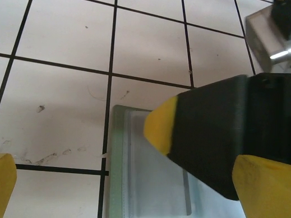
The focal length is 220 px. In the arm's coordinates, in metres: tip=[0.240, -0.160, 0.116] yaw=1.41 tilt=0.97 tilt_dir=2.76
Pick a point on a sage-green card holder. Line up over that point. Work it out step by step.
Sage-green card holder: pixel (121, 172)
Where the gripper would land: (84, 181)
Offset right in the picture ~ 0.031 m
Offset up in the picture ~ 0.007 m
Picture right, in the arm's axes = (cos(yaw), sin(yaw)) = (cos(1.41), sin(1.41)) = (0.160, 0.987)
Picture up, in the arm's axes = (-sin(yaw), cos(yaw)) = (-0.987, 0.160)
Move = offset right * picture right + offset up * picture up = 0.031 * (0.160, 0.987) + 0.007 * (-0.987, 0.160) = (-0.002, 0.032) m
Goal = tip + move = (0.240, -0.160) + (-0.002, 0.032) = (0.238, -0.128) m
Length of the move = sqrt((-0.002)**2 + 0.032**2) = 0.032 m
Lined up before moving (within 0.02 m)? 0.032 >= 0.02, so no
